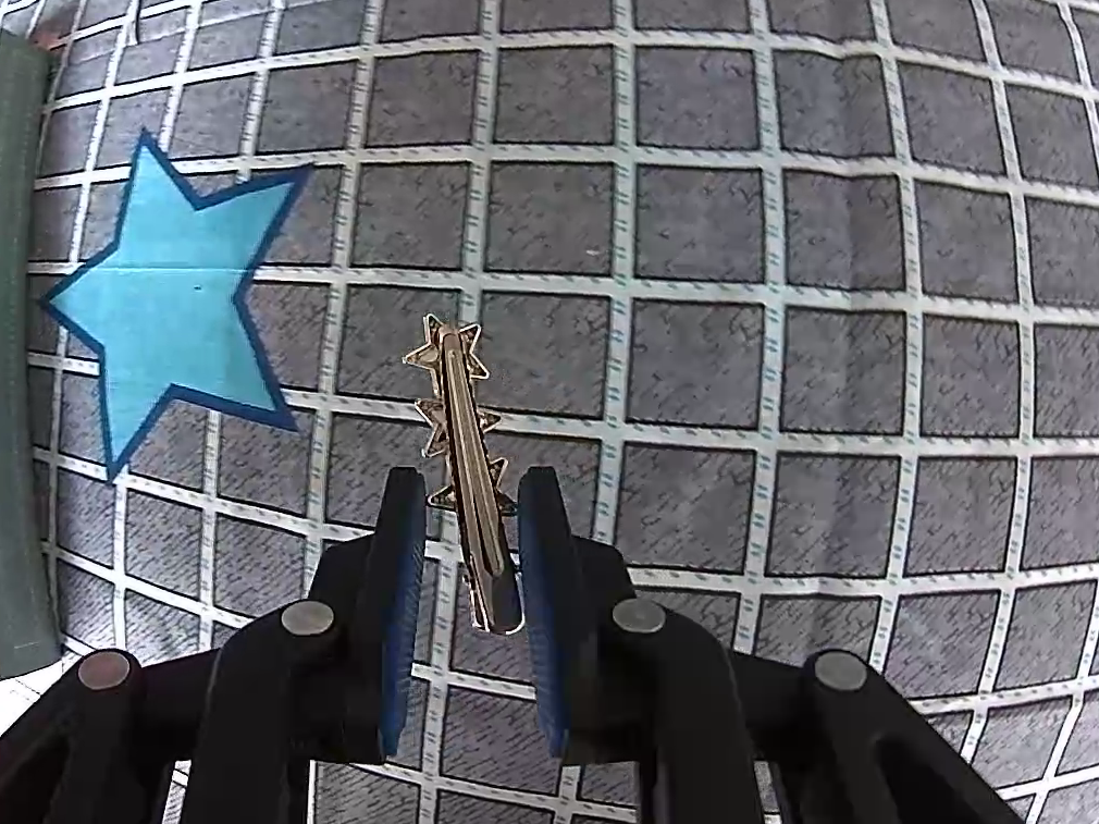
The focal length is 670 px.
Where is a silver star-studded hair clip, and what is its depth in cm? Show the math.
Position in the image: (464, 452)
Endpoints: (438, 318), (497, 634)
Apparent span = sqrt((497 - 438)**2 + (634 - 318)**2) = 321 px
Actual span ~ 6.4 cm
Distance from the camera = focal length * actual span / apparent span = 670 * 6.4 / 321 = 13.4 cm
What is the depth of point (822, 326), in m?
0.166
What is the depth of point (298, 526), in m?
0.199
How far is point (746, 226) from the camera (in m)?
0.175
